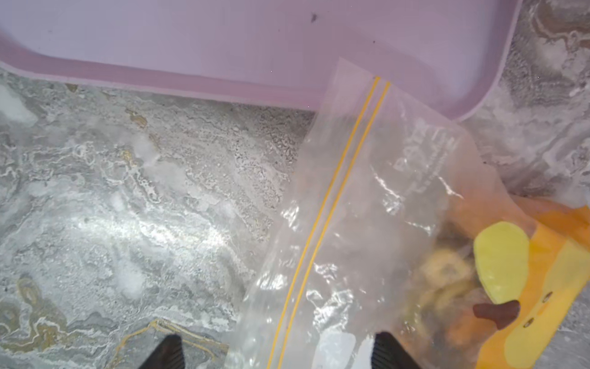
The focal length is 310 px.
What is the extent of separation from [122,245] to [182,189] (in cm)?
4.8

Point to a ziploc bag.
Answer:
[357, 217]

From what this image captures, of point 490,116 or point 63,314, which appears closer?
point 63,314

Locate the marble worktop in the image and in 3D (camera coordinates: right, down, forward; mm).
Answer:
(26, 217), at (-147, 17, 157)

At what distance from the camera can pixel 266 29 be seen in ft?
0.510

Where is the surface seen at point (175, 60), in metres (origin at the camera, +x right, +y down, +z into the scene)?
(-0.061, -0.059, 0.150)

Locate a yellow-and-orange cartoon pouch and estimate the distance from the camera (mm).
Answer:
(522, 287), 172 mm

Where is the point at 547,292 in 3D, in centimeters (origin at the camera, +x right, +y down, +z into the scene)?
(13.7, 5.5, 17.8)

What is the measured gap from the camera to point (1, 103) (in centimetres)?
14.0

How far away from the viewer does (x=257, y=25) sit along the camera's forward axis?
0.154 meters

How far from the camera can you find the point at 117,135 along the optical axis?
0.511ft

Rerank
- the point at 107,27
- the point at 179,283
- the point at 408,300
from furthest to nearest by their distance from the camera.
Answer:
the point at 179,283
the point at 408,300
the point at 107,27

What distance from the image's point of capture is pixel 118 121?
15.4 cm

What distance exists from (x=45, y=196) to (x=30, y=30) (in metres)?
0.077

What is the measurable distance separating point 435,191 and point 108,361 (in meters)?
0.217

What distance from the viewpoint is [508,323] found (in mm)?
180

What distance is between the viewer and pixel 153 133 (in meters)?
0.160

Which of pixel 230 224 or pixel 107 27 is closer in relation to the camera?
pixel 107 27

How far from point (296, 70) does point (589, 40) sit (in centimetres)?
18.9

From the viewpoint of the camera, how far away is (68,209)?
0.160m
